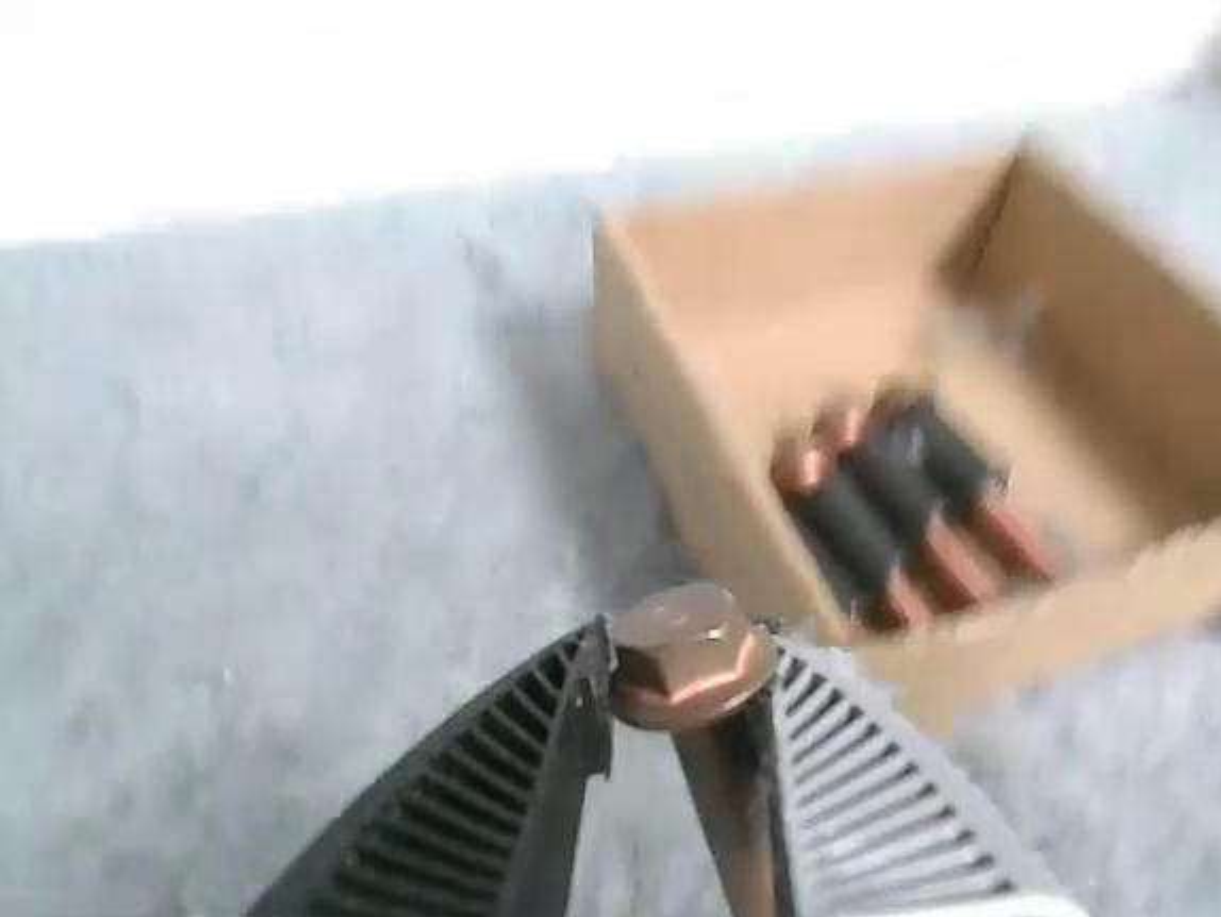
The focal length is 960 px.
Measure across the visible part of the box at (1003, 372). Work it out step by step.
Real span ≈ 15.8 cm
Edges: (673, 515), (1205, 286)
Span in the image = √((1205 − 673)² + (515 − 286)²) = 579 px
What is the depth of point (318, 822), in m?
0.21
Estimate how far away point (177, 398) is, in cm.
29.9
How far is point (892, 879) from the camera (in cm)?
8.1
